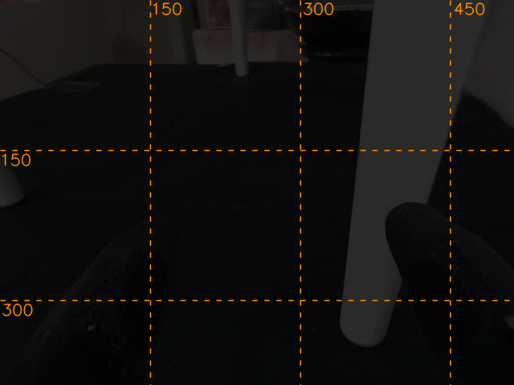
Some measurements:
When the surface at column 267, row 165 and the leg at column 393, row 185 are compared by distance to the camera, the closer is the leg at column 393, row 185.
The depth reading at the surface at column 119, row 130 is 19 inches.
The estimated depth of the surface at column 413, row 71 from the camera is 4 inches.
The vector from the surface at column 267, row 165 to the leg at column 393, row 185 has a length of 10 inches.
